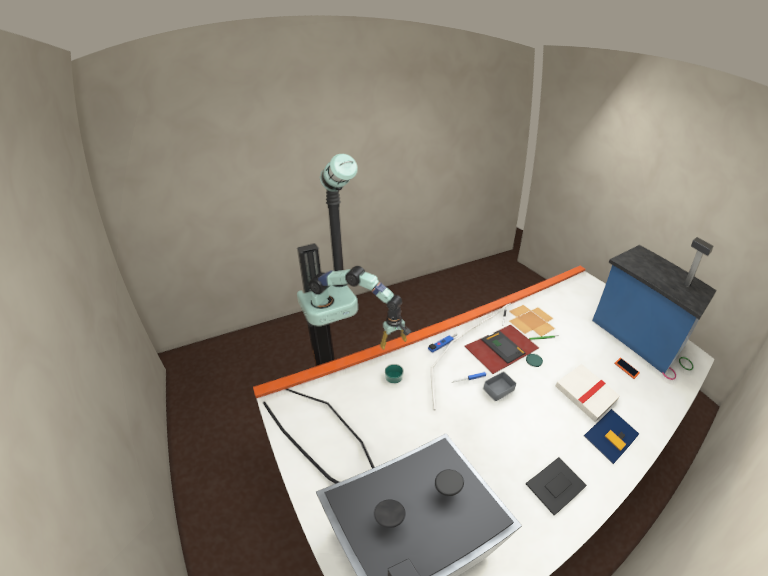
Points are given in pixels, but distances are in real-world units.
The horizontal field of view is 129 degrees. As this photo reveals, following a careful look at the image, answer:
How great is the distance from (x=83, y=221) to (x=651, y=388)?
3.415 m

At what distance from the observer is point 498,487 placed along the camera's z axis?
108.2 centimetres

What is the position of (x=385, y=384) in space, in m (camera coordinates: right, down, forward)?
(0.007, 0.451, 1.549)

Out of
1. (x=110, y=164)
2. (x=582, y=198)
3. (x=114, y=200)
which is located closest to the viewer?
(x=110, y=164)

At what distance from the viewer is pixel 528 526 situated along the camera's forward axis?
93.0 cm

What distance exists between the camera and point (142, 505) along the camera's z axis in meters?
1.204

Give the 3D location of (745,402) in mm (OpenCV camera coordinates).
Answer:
(2408, 763, 1244)

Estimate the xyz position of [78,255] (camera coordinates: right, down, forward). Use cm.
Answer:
(-172.2, -18.3, 136.9)

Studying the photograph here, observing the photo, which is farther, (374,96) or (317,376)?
(374,96)

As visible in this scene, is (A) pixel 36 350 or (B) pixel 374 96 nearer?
(A) pixel 36 350

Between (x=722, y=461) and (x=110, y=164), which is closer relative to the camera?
(x=722, y=461)

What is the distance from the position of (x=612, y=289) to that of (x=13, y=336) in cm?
286.4

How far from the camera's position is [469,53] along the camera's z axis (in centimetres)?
275.0

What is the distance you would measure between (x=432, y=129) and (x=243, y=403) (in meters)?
2.947

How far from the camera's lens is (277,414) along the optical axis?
4.559ft

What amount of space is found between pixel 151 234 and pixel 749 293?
16.137ft

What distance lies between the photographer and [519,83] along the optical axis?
125.26 inches

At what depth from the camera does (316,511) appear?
102.1 cm

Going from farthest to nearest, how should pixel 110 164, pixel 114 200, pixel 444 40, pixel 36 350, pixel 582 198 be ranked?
pixel 582 198, pixel 444 40, pixel 114 200, pixel 110 164, pixel 36 350

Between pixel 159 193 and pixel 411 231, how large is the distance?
8.001 feet

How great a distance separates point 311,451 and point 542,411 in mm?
1025

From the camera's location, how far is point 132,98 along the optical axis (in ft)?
5.617

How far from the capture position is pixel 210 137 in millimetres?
2172
